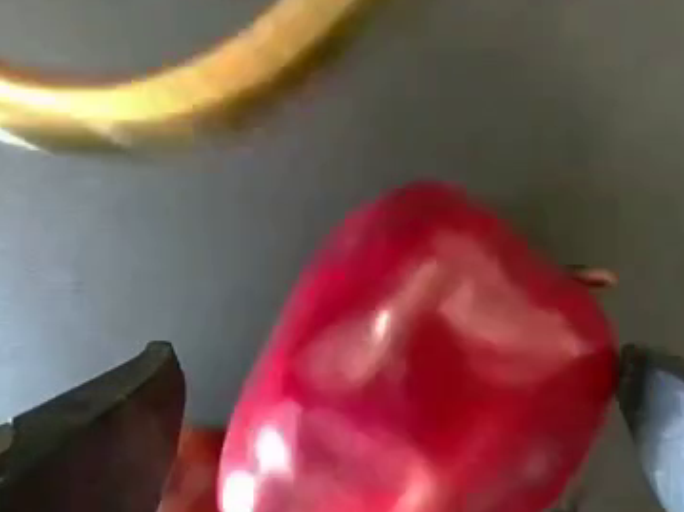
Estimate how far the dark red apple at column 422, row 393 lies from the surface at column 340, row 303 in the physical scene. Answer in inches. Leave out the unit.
0.9
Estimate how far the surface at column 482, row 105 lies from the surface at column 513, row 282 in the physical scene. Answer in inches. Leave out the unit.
2.5
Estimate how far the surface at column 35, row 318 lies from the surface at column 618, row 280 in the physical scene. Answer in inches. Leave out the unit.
6.5
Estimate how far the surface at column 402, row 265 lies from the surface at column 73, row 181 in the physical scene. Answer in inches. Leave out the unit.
4.3
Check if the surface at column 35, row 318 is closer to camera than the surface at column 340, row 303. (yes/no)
No.
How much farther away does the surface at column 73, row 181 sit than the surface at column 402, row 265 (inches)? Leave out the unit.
2.5
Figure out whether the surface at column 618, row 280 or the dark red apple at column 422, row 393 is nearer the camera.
dark red apple at column 422, row 393
